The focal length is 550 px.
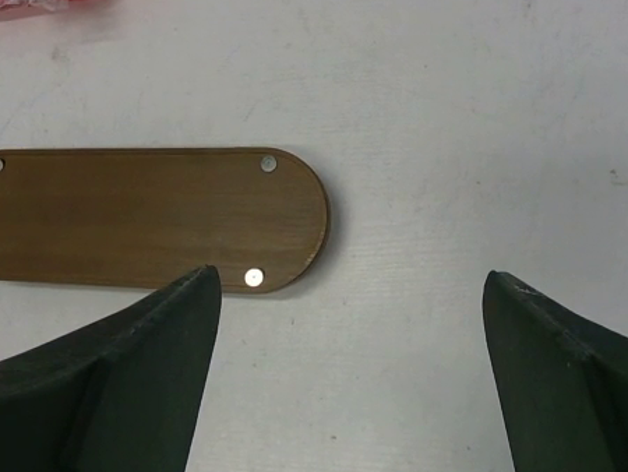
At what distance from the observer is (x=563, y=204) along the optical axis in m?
0.348

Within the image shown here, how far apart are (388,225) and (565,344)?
290 mm

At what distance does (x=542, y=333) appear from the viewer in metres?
0.099

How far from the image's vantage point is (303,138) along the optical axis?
404 mm

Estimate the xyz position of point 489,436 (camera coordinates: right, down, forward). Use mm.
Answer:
(110, 126, 341)

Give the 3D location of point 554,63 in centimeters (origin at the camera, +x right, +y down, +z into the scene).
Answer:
(16.7, -12.0, 36.3)

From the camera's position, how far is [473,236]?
0.361 metres

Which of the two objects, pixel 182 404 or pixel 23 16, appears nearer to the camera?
pixel 182 404

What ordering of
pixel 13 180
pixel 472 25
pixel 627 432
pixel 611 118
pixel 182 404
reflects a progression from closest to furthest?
pixel 627 432, pixel 182 404, pixel 611 118, pixel 472 25, pixel 13 180

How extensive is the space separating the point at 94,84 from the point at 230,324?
23.2 cm

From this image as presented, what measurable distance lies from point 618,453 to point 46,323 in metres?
0.441

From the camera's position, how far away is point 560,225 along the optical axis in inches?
13.65

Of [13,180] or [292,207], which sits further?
[13,180]

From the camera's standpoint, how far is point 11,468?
0.212 ft

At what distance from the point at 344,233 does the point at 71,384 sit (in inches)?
12.33

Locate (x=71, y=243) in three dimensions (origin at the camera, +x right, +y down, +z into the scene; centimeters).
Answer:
(-17.4, 0.5, 41.1)

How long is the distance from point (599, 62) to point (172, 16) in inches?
13.04

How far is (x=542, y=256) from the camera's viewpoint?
13.67 inches

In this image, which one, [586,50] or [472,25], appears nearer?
[586,50]

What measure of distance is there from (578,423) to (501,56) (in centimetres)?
34.2

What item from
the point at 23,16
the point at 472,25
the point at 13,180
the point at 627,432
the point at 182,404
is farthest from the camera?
the point at 23,16

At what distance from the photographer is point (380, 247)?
0.377m

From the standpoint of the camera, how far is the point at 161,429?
0.361ft
